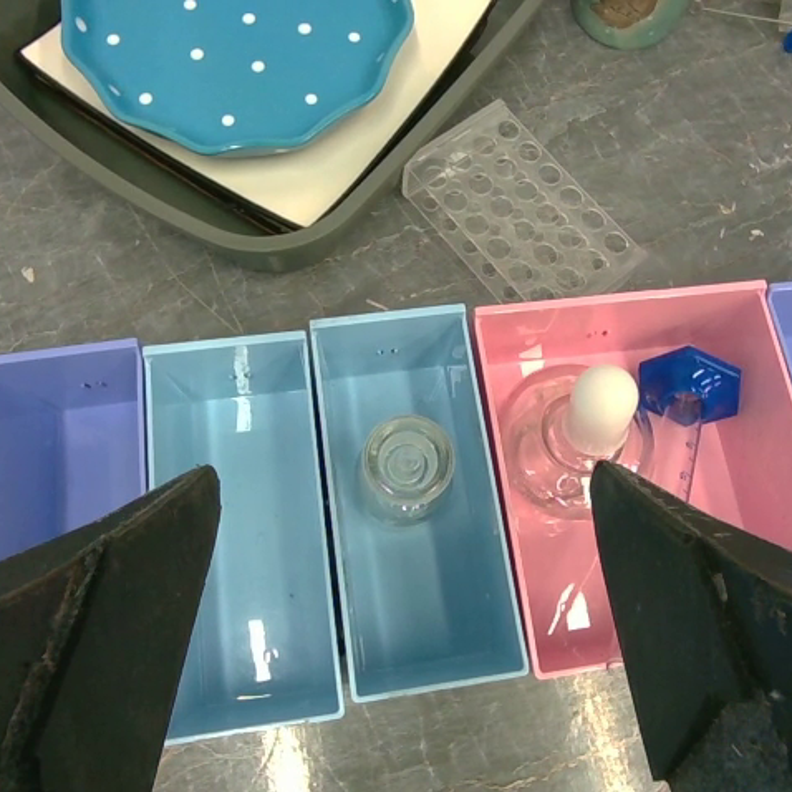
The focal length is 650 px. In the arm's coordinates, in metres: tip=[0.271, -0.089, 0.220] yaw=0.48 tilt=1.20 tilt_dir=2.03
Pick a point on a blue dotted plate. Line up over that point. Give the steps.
Blue dotted plate: at (221, 75)
Where the gripper would land: (389, 559)
Error right in the picture ≈ -0.098 m
Error up in the picture ≈ 0.264 m
Picture right, in the arm's axes = (cos(yaw), sin(yaw)) = (cos(0.48), sin(0.48)) = (0.887, 0.462)
Picture up, in the arm's axes = (-sin(yaw), cos(yaw)) = (-0.462, 0.887)
Move = error right · picture right + error up · picture up = -0.098 · (0.887, 0.462) + 0.264 · (-0.462, 0.887) = (-0.209, 0.189) m
New position = tip + move = (0.271, -0.089) + (-0.209, 0.189) = (0.062, 0.100) m
Distance to move = √((-0.209)² + 0.189²) = 0.282 m
Already lined up (within 0.02 m)? 0.282 ≥ 0.02, so no
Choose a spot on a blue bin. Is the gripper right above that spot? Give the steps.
Blue bin: at (426, 587)
Where the gripper would land: (389, 559)
Error right in the picture ≈ 0.020 m
Error up in the picture ≈ -0.014 m
Picture right, in the arm's axes = (cos(yaw), sin(yaw)) = (cos(0.48), sin(0.48)) = (0.887, 0.462)
Picture up, in the arm's axes = (-sin(yaw), cos(yaw)) = (-0.462, 0.887)
Move = error right · picture right + error up · picture up = 0.020 · (0.887, 0.462) + (-0.014) · (-0.462, 0.887) = (0.024, -0.003) m
New position = tip + move = (0.271, -0.089) + (0.024, -0.003) = (0.295, -0.092) m
Distance to move = √(0.024² + (-0.003)²) = 0.024 m
Lined up (within 0.02 m)? 0.024 ≥ 0.02, so no
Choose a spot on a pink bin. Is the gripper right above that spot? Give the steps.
Pink bin: at (758, 481)
Where the gripper would land: (389, 559)
Error right in the picture ≈ 0.195 m
Error up in the picture ≈ 0.037 m
Picture right, in the arm's axes = (cos(yaw), sin(yaw)) = (cos(0.48), sin(0.48)) = (0.887, 0.462)
Picture up, in the arm's axes = (-sin(yaw), cos(yaw)) = (-0.462, 0.887)
Move = error right · picture right + error up · picture up = 0.195 · (0.887, 0.462) + 0.037 · (-0.462, 0.887) = (0.156, 0.123) m
New position = tip + move = (0.271, -0.089) + (0.156, 0.123) = (0.427, 0.034) m
Distance to move = √(0.156² + 0.123²) = 0.199 m
Lined up (within 0.02 m)? 0.199 ≥ 0.02, so no
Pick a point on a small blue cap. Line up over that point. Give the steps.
Small blue cap: at (685, 371)
Where the gripper would land: (389, 559)
Error right in the picture ≈ 0.153 m
Error up in the picture ≈ 0.091 m
Picture right, in the arm's axes = (cos(yaw), sin(yaw)) = (cos(0.48), sin(0.48)) = (0.887, 0.462)
Picture up, in the arm's axes = (-sin(yaw), cos(yaw)) = (-0.462, 0.887)
Move = error right · picture right + error up · picture up = 0.153 · (0.887, 0.462) + 0.091 · (-0.462, 0.887) = (0.094, 0.151) m
New position = tip + move = (0.271, -0.089) + (0.094, 0.151) = (0.365, 0.062) m
Distance to move = √(0.094² + 0.151²) = 0.178 m
Already lined up (within 0.02 m)? 0.178 ≥ 0.02, so no
